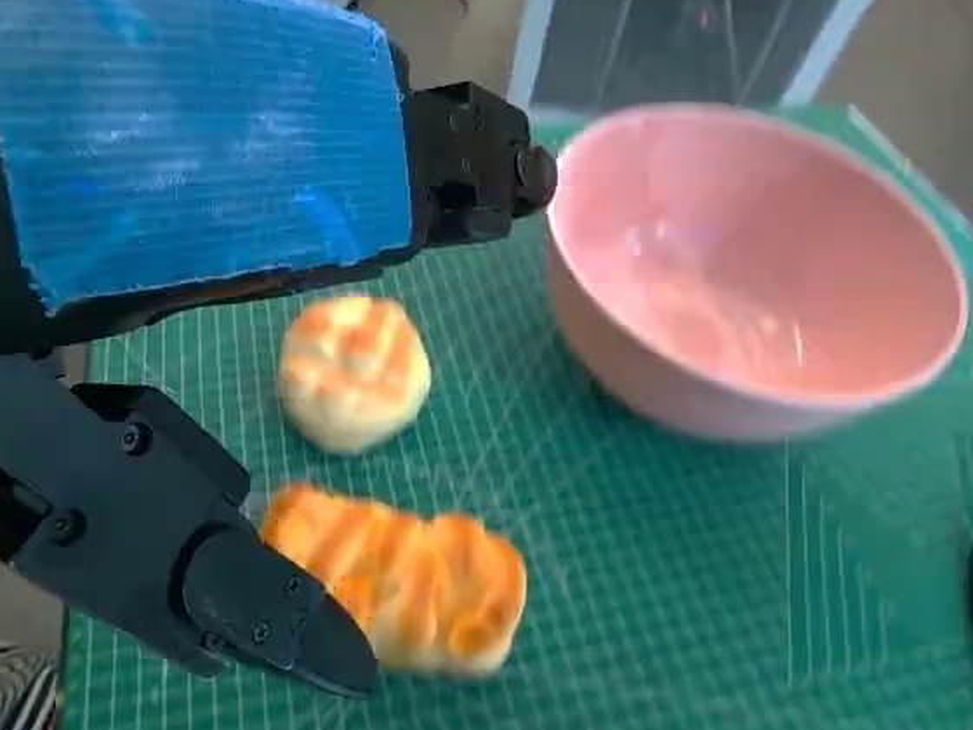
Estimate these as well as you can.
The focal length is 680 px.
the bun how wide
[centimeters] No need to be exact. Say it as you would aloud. Seven centimetres
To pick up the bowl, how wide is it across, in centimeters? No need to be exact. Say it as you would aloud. Eighteen centimetres
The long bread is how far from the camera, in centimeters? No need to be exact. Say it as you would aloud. Twenty-six centimetres
